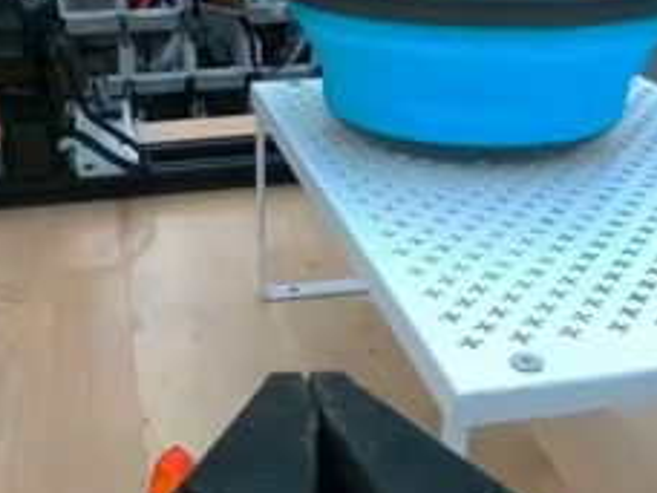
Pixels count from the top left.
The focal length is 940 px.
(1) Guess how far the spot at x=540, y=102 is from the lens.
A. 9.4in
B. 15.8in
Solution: B
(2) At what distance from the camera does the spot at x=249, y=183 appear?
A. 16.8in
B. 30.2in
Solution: B
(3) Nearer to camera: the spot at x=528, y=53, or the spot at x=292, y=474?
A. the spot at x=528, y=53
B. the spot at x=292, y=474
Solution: B
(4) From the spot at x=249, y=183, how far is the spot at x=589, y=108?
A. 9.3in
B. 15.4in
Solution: B
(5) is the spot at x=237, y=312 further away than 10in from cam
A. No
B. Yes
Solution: B
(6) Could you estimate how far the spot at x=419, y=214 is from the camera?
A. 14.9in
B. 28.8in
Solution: A
